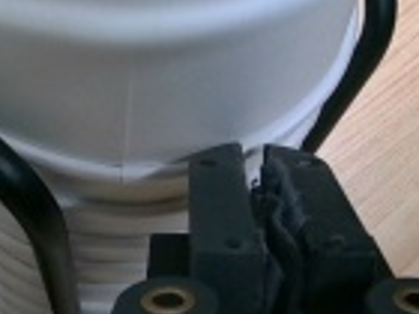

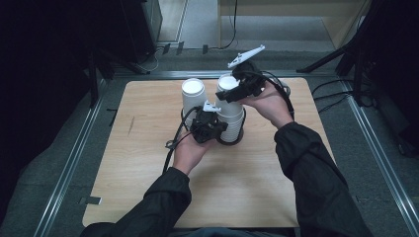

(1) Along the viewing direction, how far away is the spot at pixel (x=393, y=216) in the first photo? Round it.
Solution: 10 inches.
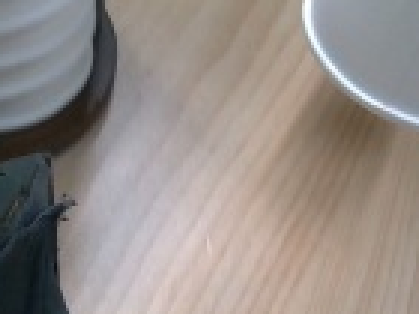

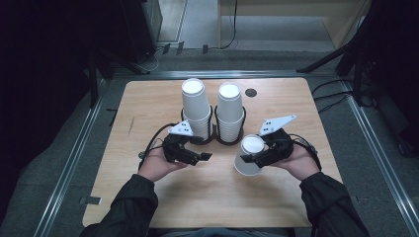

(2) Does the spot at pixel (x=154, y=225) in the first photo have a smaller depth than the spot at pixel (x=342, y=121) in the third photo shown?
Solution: Yes.
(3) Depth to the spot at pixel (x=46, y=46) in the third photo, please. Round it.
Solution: 8 inches.
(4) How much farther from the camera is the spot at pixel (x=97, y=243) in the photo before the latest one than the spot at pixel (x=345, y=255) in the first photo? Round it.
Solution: 5 inches.
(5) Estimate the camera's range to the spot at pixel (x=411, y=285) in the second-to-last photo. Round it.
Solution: 9 inches.
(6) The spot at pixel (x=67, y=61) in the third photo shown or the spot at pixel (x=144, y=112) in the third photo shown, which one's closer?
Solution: The spot at pixel (x=67, y=61) in the third photo shown.
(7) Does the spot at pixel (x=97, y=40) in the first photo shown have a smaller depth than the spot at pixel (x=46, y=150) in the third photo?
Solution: Yes.
